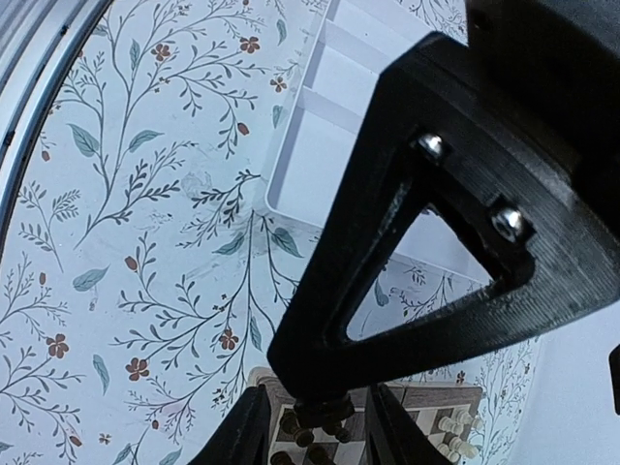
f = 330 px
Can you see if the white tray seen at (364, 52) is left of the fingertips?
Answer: no
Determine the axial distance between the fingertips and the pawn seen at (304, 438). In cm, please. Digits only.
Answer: 7.3
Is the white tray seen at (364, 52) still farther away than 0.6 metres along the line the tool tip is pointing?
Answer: no
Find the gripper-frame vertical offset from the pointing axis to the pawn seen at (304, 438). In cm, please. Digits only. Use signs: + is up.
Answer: -15.9
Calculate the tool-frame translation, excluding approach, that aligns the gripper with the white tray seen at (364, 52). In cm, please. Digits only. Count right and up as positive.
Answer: 5.1, 12.1
